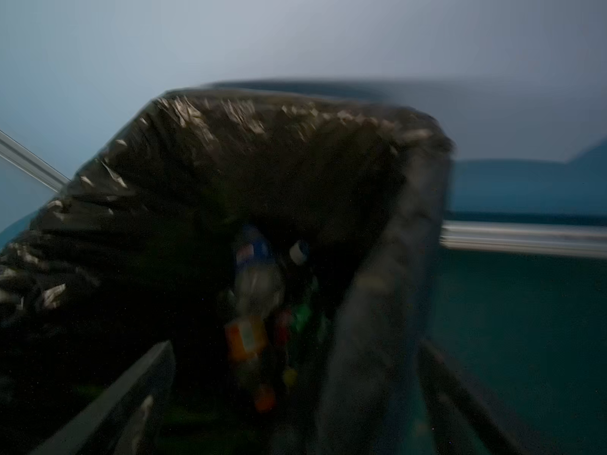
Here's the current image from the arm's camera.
[request] Would the spot at <490, 181> be more than 30 cm from the camera in this shot?
[reply] Yes.
[request] Estimate depth: the spot at <40, 279>. I need it in centimeters.
[reply] 20.3 cm.
[request] What's the range from the camera to the spot at <51, 36> in centimeters?
[reply] It's 31.2 cm away.
[request] Can you tell if the spot at <359, 165> is closer to the camera than the spot at <433, 410>?
[reply] No.
[request] Please determine how far apart the spot at <359, 165> and the spot at <559, 202> are. I need it in centimeters.
[reply] The distance is about 37.7 cm.
[request] What is the distance between the camera and the spot at <559, 202> in centimeters?
[reply] That's 40.8 cm.
[request] How far back from the lens is the spot at <181, 28> in centimeters?
[reply] I'd estimate 27.7 cm.
